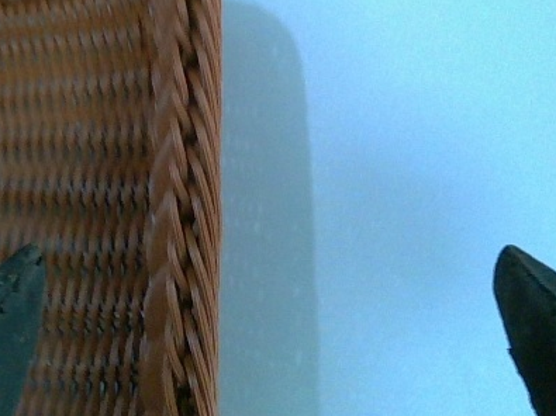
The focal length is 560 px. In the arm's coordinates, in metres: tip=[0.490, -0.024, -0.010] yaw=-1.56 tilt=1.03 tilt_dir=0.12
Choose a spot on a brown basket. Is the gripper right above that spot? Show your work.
Brown basket: pixel (180, 212)
Where the gripper would land: (294, 348)
Error right in the picture: about -0.026 m
Error up in the picture: about 0.026 m
Picture right, in the arm's axes = (cos(yaw), sin(yaw)) = (cos(-1.56), sin(-1.56)) = (0.011, -1.000)
Picture up, in the arm's axes = (-sin(yaw), cos(yaw)) = (1.000, 0.011)
Move = error right * picture right + error up * picture up = -0.026 * (0.011, -1.000) + 0.026 * (1.000, 0.011) = (0.026, 0.026) m
Target = tip + move = (0.490, -0.024) + (0.026, 0.026) = (0.516, 0.002) m
Length of the move = sqrt(0.026^2 + 0.026^2) = 0.037 m
Lined up (within 0.02 m)? 0.037 >= 0.02, so no
